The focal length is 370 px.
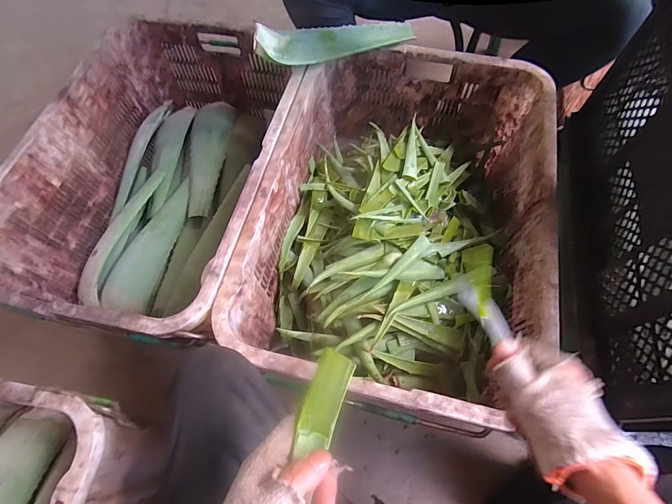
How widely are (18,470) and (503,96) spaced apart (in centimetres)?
109.9

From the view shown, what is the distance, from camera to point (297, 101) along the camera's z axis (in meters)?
0.703

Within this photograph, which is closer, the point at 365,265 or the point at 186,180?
the point at 365,265

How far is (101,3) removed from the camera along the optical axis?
1.555 m

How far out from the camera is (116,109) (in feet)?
2.912

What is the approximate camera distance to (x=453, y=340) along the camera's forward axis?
2.050 ft

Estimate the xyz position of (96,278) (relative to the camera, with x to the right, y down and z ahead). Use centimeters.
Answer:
(-51.7, 5.7, 79.0)

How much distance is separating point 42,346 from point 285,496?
94.2cm

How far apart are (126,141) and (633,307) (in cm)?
109.8

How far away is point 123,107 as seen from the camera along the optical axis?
905 mm

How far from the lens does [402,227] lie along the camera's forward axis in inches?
26.39

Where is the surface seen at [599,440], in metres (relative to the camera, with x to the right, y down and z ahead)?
(0.191, 0.137, 0.266)

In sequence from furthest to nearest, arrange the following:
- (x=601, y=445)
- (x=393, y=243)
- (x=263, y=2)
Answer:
(x=263, y=2) → (x=393, y=243) → (x=601, y=445)

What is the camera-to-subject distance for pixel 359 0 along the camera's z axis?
0.829 m

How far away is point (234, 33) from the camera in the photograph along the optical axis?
2.772 feet

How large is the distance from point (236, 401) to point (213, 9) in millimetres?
1740

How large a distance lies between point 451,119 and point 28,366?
1186 mm

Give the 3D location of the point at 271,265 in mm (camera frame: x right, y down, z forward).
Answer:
(-122, 26, 690)

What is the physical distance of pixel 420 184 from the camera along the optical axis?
2.327 feet

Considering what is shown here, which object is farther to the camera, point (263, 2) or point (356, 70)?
point (263, 2)

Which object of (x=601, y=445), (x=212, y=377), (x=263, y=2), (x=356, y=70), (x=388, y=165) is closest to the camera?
(x=601, y=445)

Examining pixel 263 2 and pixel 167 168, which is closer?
pixel 167 168

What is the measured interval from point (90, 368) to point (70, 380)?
0.057 m
